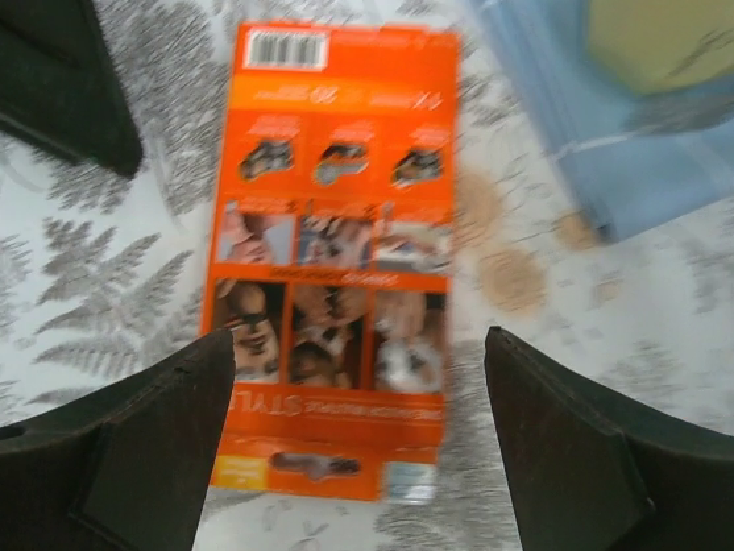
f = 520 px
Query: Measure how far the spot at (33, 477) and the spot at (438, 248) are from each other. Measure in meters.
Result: approx. 0.167 meters
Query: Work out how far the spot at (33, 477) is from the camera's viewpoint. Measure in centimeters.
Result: approx. 6.0 centimeters
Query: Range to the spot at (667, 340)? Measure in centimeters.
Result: approx. 22.7 centimeters
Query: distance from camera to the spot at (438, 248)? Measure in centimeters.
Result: approx. 20.8 centimeters
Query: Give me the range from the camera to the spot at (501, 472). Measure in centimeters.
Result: approx. 21.9 centimeters
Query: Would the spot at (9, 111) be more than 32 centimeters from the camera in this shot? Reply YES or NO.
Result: NO
